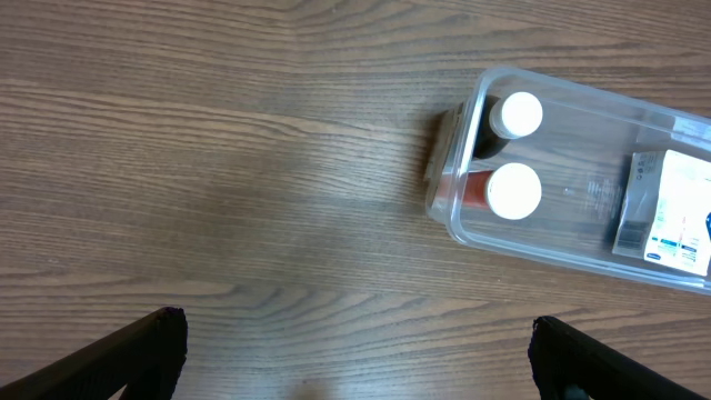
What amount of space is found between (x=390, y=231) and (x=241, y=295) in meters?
0.153

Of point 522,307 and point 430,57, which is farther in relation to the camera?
point 522,307

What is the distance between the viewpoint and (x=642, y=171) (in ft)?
1.203

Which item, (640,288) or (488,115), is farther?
(640,288)

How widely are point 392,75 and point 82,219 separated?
31.1cm

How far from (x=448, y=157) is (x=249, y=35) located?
0.211m

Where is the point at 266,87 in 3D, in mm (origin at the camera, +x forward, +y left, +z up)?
(332, 84, 105)

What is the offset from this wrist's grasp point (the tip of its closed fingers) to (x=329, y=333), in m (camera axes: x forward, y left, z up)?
(0.255, 0.026, -0.095)

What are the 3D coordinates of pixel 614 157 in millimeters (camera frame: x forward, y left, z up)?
(379, -273, 47)

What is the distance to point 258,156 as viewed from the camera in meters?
0.334

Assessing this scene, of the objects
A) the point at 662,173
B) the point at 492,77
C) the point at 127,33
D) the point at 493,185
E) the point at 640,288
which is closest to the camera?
the point at 493,185

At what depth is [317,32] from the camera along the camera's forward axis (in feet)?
1.099

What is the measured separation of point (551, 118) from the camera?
36.8 cm

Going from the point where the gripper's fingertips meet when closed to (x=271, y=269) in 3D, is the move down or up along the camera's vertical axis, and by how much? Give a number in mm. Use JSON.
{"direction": "down", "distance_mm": 31}

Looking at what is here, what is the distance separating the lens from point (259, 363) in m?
0.344

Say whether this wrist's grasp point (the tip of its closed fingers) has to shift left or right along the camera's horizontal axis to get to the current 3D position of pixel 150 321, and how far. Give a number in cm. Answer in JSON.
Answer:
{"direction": "left", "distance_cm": 4.6}

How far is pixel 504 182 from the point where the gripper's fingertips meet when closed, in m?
0.157

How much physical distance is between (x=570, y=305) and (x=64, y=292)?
1.618 feet

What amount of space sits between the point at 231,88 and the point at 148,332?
0.953ft

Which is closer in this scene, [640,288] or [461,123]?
[461,123]

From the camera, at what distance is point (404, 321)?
14.14 inches

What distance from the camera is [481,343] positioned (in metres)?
0.371

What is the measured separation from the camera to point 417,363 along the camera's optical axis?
0.363 metres

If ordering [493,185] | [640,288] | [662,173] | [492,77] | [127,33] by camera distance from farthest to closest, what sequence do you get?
1. [640,288]
2. [662,173]
3. [127,33]
4. [492,77]
5. [493,185]

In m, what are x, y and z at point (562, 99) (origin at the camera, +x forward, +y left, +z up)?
(0.279, -0.160, 0.079)

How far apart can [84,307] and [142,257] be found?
2.66 inches

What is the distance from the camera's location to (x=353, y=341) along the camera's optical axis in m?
0.354
